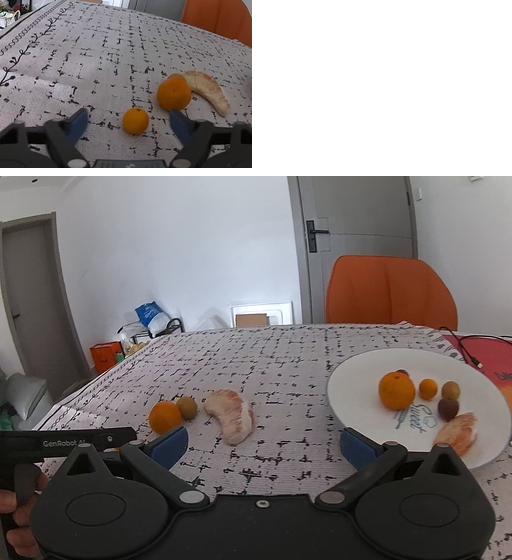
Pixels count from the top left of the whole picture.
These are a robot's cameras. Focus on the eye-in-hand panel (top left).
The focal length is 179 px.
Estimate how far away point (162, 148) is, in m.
0.156
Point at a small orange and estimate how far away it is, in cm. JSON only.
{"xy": [135, 120], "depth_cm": 15.5}
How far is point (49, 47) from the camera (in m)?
0.238
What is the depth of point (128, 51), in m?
0.279
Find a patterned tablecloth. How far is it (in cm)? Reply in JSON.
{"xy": [83, 58], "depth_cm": 23.6}
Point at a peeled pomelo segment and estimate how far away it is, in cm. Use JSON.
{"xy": [208, 91], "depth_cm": 23.1}
